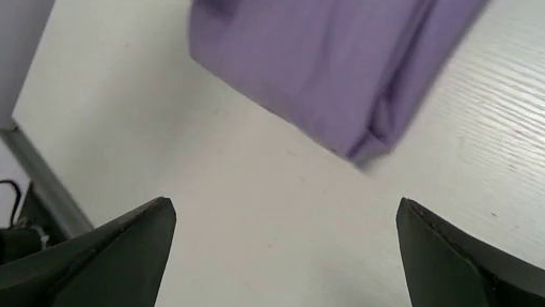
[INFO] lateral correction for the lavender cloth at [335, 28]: right
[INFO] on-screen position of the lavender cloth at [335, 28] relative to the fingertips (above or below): above
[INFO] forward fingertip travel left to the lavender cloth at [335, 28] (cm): 18.1
